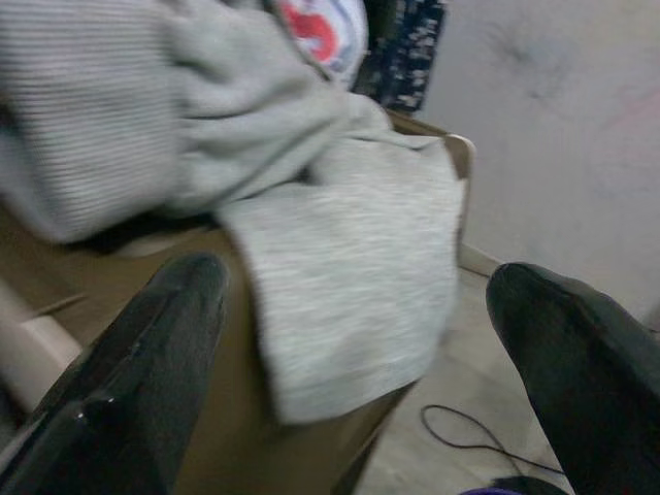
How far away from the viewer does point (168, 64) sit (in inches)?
5.50

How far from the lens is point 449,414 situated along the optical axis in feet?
3.28

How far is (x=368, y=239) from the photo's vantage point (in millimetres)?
203

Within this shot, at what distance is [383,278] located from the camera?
0.20 metres

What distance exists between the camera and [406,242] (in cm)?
21.7

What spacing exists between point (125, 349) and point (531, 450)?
1.13m

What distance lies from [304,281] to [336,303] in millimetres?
18

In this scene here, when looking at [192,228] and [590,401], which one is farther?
[192,228]

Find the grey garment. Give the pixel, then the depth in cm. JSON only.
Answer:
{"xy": [352, 257], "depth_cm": 19.5}

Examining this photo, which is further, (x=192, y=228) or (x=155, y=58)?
(x=192, y=228)

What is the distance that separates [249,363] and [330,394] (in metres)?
0.04

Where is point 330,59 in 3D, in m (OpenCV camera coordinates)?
(-0.002, -0.160, 0.354)

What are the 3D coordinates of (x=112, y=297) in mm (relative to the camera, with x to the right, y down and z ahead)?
(-75, 17, 141)

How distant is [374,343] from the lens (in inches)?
7.67

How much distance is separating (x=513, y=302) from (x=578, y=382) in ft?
0.09

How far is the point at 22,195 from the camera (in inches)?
5.06

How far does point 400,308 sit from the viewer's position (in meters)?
0.21

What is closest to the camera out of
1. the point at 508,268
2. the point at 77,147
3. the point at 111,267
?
the point at 508,268
